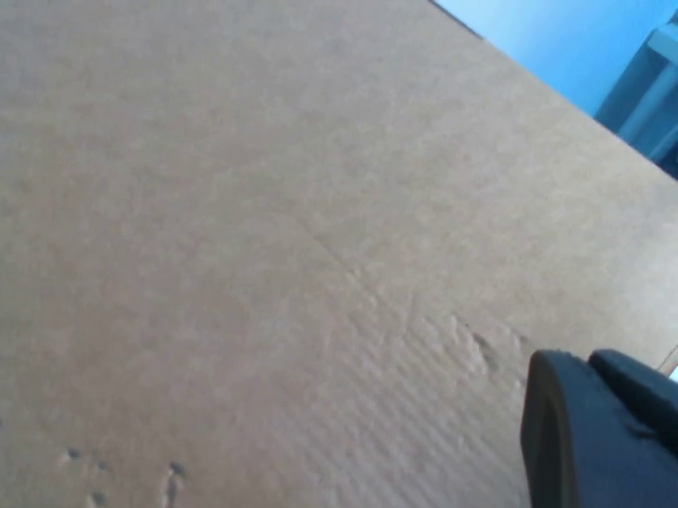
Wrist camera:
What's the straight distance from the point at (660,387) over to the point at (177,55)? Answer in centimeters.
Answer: approximately 20 cm
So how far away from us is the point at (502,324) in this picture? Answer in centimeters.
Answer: approximately 20 cm
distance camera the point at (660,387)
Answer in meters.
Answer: approximately 0.10 m
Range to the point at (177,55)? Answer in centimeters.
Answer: approximately 24 cm
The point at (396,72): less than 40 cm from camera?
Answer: yes
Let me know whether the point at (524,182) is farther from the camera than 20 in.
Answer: no
